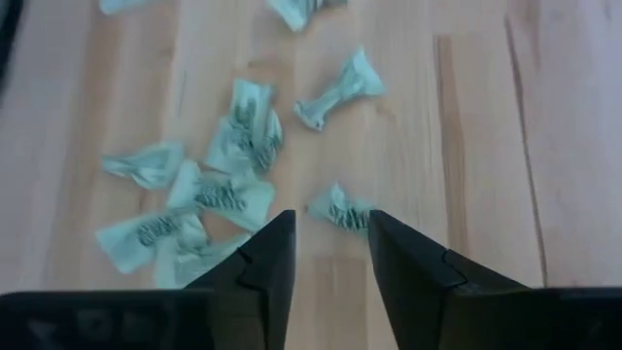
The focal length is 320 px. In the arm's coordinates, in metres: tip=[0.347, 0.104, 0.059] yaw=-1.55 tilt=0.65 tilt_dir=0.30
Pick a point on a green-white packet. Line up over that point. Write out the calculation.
Green-white packet: at (247, 142)
Spot straight below the gripper: (353, 238)
Gap right in the image ≈ -0.062 m
Gap up in the image ≈ 0.058 m
Image right, in the arm's axes = (cos(yaw), sin(yaw)) = (cos(-1.55), sin(-1.55)) = (0.021, -1.000)
Image up, in the arm's axes = (-sin(yaw), cos(yaw)) = (1.000, 0.021)
Move = gap right · image right + gap up · image up = -0.062 · (0.021, -1.000) + 0.058 · (1.000, 0.021) = (0.057, 0.063) m
Goal = tip + move = (0.347, 0.104) + (0.057, 0.063) = (0.404, 0.167) m
Distance to move = √(0.057² + 0.063²) = 0.085 m
Lined up before the move (within 0.02 m)? 0.085 ≥ 0.02, so no
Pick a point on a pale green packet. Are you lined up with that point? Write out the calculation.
Pale green packet: at (152, 165)
Spot straight below the gripper: (353, 238)
Gap right in the image ≈ -0.123 m
Gap up in the image ≈ 0.046 m
Image right, in the arm's axes = (cos(yaw), sin(yaw)) = (cos(-1.55), sin(-1.55)) = (0.021, -1.000)
Image up, in the arm's axes = (-sin(yaw), cos(yaw)) = (1.000, 0.021)
Move = gap right · image right + gap up · image up = -0.123 · (0.021, -1.000) + 0.046 · (1.000, 0.021) = (0.043, 0.124) m
Goal = tip + move = (0.347, 0.104) + (0.043, 0.124) = (0.390, 0.228) m
Distance to move = √(0.043² + 0.124²) = 0.131 m
Lined up (within 0.02 m)? 0.131 ≥ 0.02, so no
